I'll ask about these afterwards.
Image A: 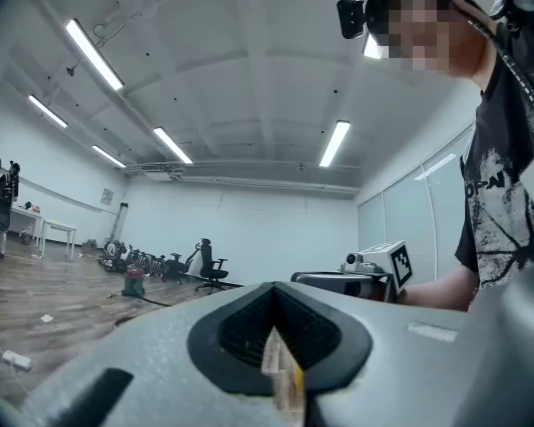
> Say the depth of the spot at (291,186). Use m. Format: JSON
{"answer_m": 3.78}
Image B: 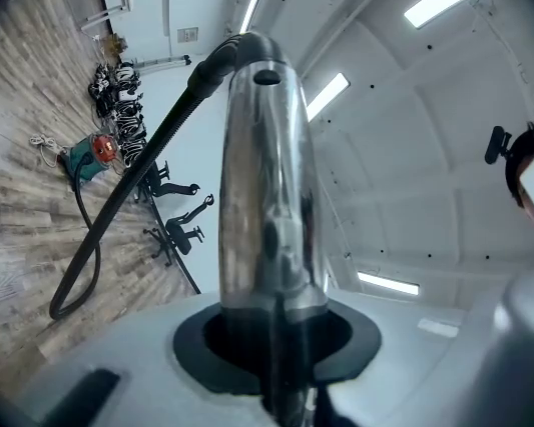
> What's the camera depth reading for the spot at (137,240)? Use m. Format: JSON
{"answer_m": 1.57}
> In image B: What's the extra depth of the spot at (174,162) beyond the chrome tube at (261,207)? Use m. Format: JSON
{"answer_m": 2.67}
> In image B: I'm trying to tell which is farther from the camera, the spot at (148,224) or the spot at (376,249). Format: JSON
{"answer": "spot at (376,249)"}
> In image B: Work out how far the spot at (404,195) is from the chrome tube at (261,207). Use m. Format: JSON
{"answer_m": 3.19}
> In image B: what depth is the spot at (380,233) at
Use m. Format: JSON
{"answer_m": 2.86}
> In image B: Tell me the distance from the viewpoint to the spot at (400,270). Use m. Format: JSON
{"answer_m": 2.62}
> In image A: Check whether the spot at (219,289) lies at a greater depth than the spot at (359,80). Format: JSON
{"answer": true}
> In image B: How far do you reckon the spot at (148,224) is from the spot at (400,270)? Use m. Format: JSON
{"answer_m": 5.04}
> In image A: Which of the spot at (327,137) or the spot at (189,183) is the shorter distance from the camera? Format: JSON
{"answer": "spot at (327,137)"}
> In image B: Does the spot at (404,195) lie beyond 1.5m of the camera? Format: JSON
{"answer": true}
